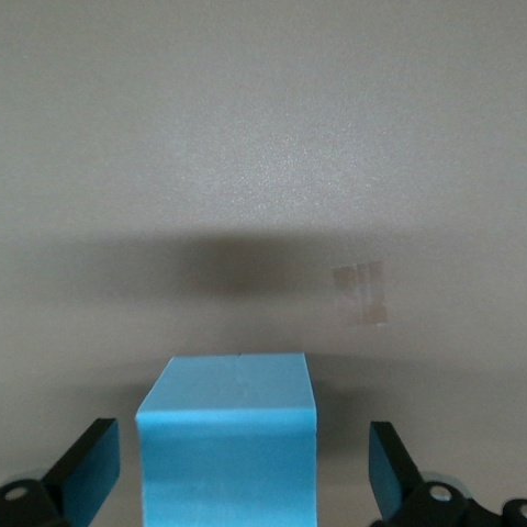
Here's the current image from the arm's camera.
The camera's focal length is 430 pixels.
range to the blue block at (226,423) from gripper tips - 1 inch
